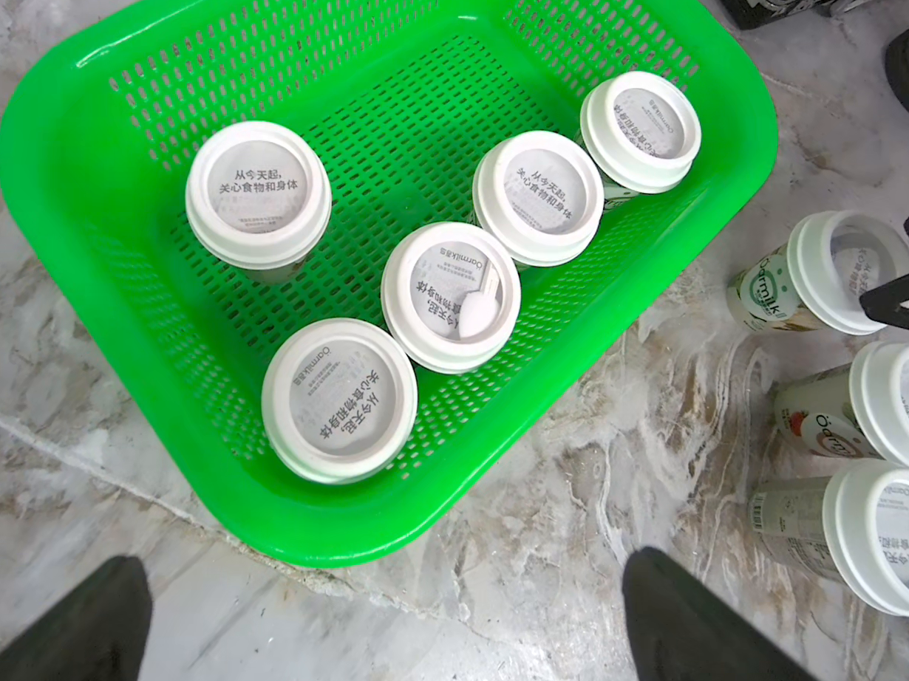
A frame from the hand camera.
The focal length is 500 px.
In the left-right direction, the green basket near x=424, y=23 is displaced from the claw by 1.2 inches right.
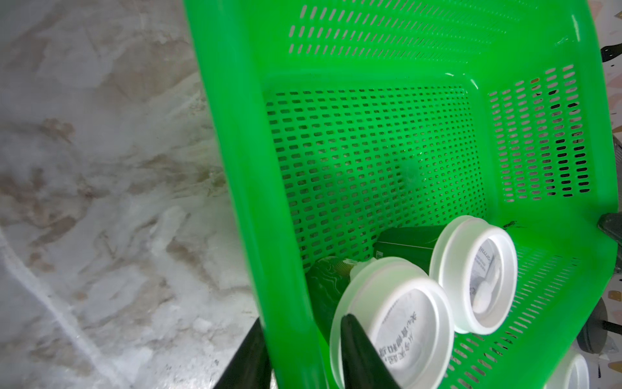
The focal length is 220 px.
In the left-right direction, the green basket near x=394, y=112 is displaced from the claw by 3.3 inches right.
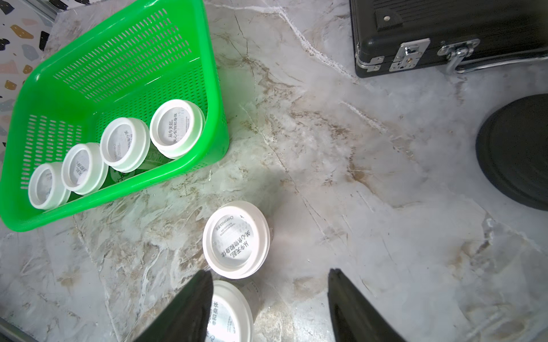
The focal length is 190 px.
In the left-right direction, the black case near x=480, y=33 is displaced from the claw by 8.3 inches right.
